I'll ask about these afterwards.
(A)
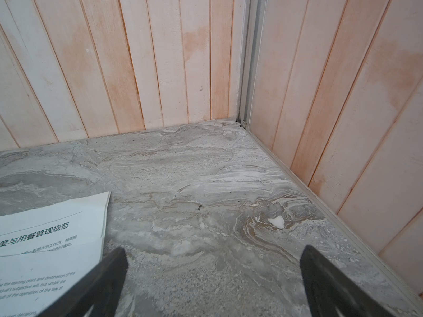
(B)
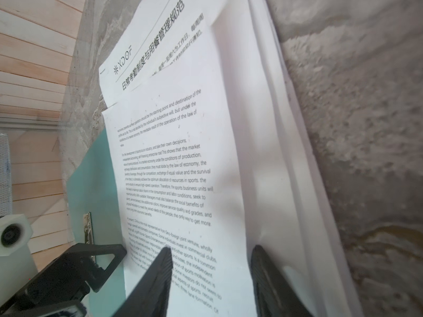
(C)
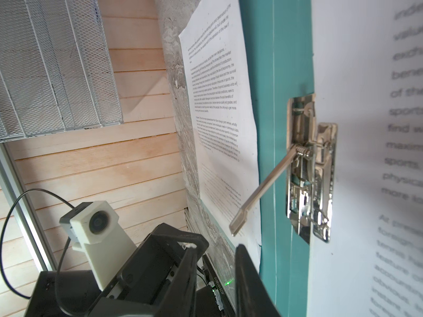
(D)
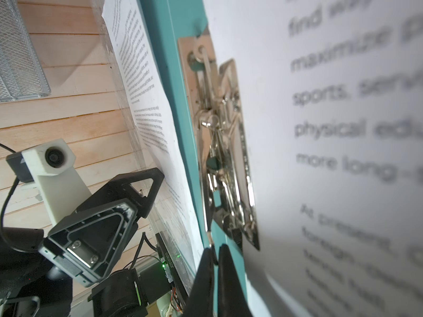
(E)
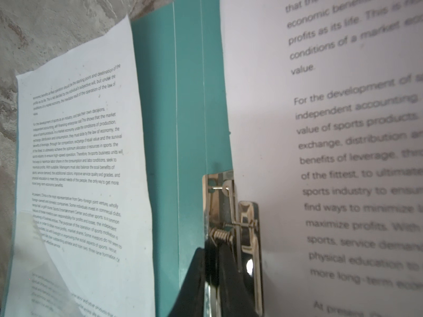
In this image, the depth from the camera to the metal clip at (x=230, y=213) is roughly 9.2 cm.
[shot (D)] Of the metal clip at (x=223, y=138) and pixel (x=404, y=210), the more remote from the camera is the metal clip at (x=223, y=138).
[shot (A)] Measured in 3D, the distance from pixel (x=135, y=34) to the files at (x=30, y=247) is 38.8 cm.
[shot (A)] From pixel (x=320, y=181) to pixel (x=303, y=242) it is 15.7 cm.
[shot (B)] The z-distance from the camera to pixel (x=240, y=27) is 9.5 cm.
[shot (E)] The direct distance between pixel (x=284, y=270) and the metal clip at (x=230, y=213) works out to 3.4 cm.
